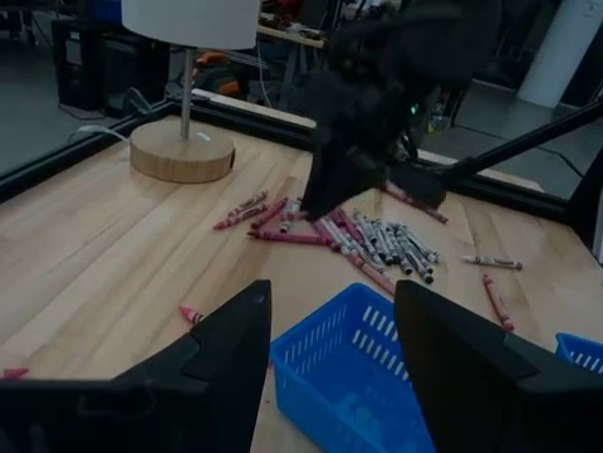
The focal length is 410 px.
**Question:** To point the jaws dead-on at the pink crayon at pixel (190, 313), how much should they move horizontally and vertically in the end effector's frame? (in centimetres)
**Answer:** left by 10.5, down by 12.6

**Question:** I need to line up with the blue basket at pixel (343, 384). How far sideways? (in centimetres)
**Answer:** right by 2.1

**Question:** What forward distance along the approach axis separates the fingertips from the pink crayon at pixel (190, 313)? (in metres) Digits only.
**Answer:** 0.198

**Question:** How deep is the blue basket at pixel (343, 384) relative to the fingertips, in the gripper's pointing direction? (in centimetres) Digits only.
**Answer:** 15.7

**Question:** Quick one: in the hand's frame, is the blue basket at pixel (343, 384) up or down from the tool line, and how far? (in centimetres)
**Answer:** down by 16.2

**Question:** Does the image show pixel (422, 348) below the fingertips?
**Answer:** yes

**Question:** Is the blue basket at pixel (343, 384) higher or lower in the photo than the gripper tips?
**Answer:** lower

